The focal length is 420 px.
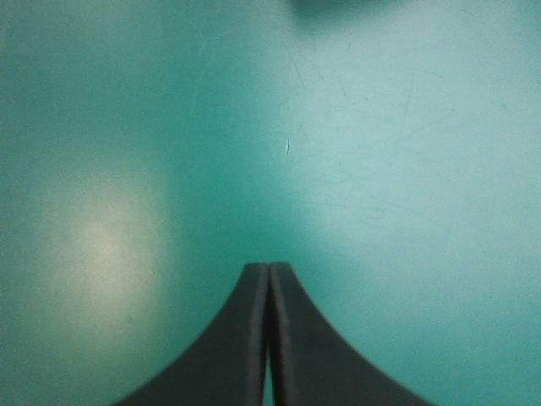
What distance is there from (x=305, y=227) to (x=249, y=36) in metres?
0.119

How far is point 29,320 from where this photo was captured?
24.4cm

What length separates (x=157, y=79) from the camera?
0.827ft

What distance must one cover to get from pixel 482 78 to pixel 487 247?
0.098 metres

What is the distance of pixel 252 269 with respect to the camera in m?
0.110

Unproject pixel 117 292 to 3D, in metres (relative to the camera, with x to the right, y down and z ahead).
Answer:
(-0.087, 0.064, 0.243)

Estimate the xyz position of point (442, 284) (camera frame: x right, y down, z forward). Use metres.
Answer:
(0.099, 0.058, 0.238)

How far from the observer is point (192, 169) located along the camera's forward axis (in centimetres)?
24.7

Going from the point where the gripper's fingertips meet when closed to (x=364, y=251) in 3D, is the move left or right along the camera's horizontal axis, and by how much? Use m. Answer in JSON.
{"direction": "right", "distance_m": 0.055}

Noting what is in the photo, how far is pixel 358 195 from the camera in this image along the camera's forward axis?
24.4cm

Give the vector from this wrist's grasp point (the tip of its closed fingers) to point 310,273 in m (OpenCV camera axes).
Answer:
(0.023, 0.021, 0.121)

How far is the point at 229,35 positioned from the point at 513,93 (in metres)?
0.169

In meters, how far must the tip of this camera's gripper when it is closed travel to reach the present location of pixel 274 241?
0.123

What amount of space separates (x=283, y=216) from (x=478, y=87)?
13.5 cm

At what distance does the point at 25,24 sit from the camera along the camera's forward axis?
0.843ft

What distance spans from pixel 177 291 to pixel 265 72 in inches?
5.46

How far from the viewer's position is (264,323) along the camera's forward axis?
9.1 cm

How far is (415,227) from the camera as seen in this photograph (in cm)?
24.1

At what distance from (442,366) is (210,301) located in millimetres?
135

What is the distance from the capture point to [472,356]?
0.235m

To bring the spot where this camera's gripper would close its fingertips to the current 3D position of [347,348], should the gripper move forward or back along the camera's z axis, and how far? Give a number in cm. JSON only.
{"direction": "back", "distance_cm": 4.4}

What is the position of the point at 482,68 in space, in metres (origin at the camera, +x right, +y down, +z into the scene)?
(0.125, -0.067, 0.246)
